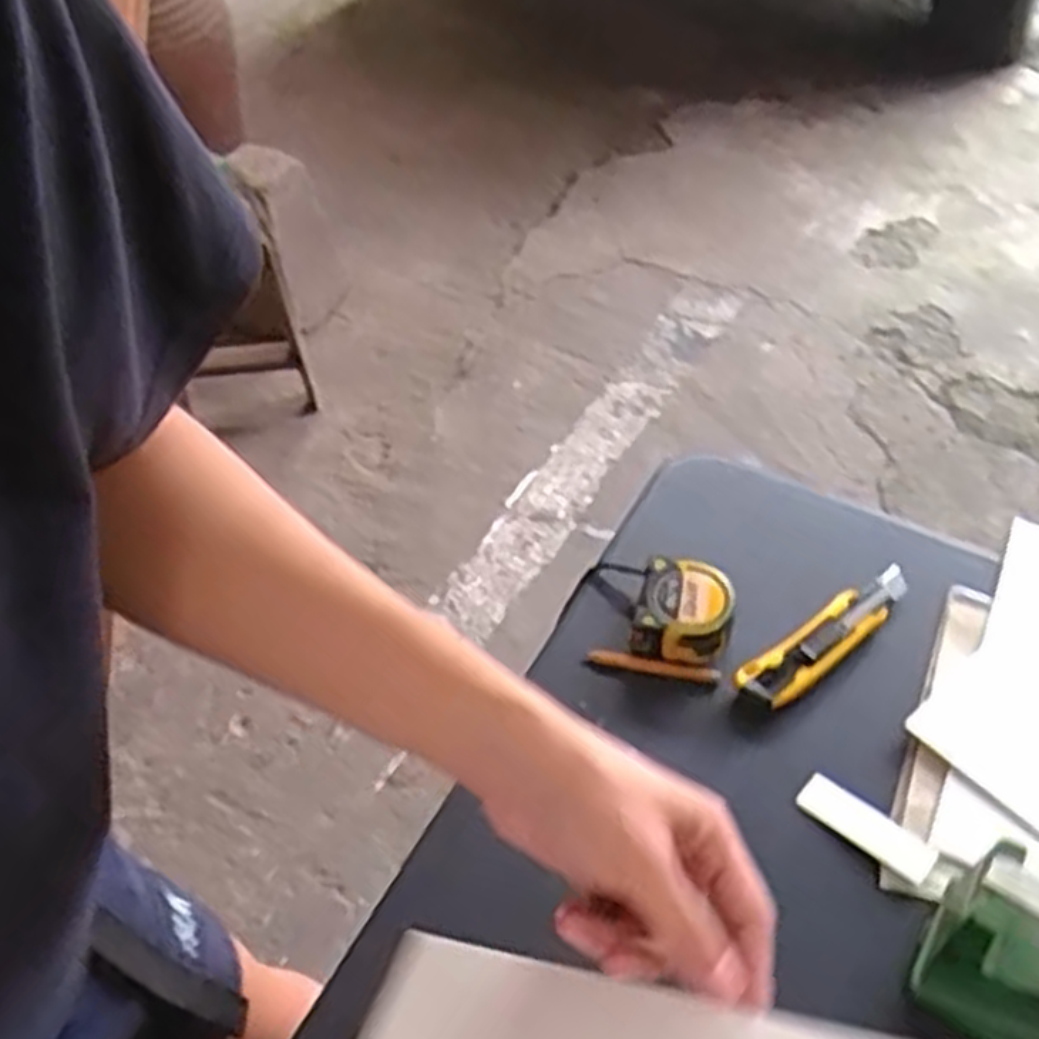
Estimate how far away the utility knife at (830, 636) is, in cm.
75.2
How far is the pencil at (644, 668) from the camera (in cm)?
74.2
